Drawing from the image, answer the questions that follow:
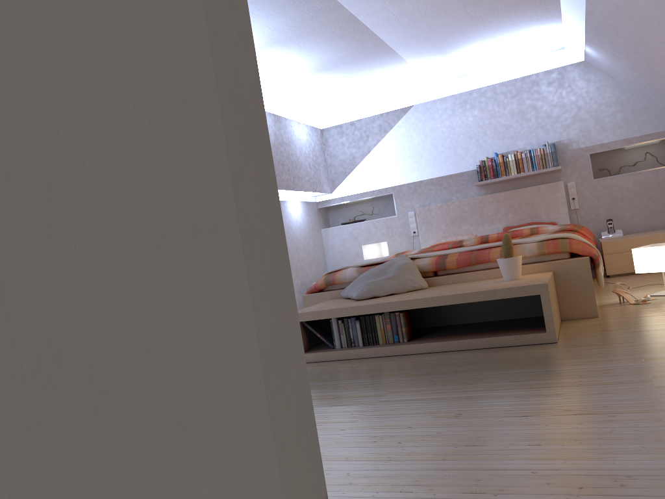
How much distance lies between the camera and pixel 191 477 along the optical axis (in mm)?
1396

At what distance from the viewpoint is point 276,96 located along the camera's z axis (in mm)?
6172

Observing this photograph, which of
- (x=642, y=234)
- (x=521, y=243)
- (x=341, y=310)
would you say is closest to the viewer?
(x=341, y=310)

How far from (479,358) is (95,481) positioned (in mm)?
1885

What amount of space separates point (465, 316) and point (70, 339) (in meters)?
2.59

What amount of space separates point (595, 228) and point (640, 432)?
4990 mm

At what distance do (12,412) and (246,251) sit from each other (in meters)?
0.90

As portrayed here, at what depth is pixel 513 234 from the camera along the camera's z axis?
5398mm

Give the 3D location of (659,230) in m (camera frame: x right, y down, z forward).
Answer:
(3.26, -0.19, 5.74)

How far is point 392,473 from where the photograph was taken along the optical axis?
1.59 m

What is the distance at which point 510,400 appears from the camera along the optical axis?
6.81 ft

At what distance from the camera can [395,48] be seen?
5.27 metres

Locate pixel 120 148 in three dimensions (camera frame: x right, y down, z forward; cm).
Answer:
(-52, -25, 142)

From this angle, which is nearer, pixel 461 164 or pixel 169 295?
pixel 169 295

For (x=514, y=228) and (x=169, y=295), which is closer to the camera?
(x=169, y=295)

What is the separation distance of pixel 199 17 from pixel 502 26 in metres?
4.49

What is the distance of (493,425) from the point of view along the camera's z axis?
184 cm

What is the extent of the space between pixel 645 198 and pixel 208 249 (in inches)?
229

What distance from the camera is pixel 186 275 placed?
137 cm

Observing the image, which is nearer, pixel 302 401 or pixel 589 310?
pixel 302 401

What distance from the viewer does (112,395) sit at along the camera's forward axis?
58.4 inches

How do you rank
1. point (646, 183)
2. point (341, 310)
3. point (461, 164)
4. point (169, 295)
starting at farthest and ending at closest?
1. point (461, 164)
2. point (646, 183)
3. point (341, 310)
4. point (169, 295)

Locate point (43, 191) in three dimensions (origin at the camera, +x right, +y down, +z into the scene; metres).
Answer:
(-0.77, -0.16, 1.54)
